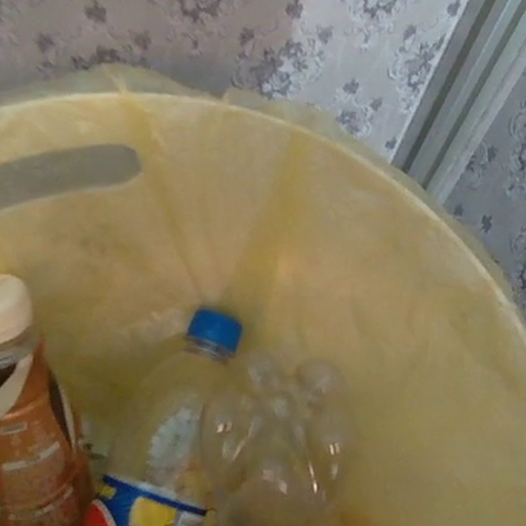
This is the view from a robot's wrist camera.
Getting the TCP in line with the blue-capped bottle seen at column 186, row 417 takes 4.9 cm left and 18.7 cm down.
The move that takes the tool tip to the brown bottle seen at column 13, row 427, in its own frame, is 11.6 cm left, 13.9 cm down and 12.2 cm forward.
Moving straight along its axis, the tool tip reaches the level of the blue-capped bottle seen at column 186, row 417 after 17.2 cm.
